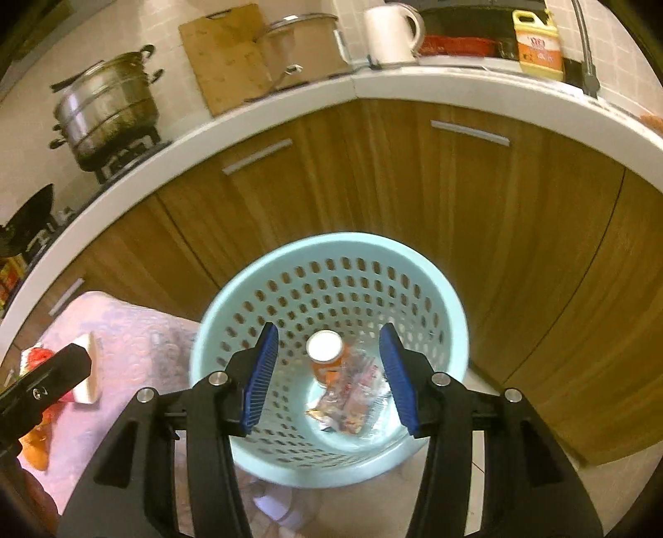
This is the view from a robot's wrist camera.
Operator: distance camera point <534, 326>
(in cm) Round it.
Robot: 38 cm
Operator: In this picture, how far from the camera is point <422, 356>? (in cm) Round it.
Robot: 9 cm
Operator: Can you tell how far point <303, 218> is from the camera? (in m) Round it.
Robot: 0.56 m
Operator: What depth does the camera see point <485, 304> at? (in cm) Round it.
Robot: 49 cm
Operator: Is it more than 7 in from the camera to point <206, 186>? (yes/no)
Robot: yes
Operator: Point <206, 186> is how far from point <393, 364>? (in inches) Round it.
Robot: 17 in
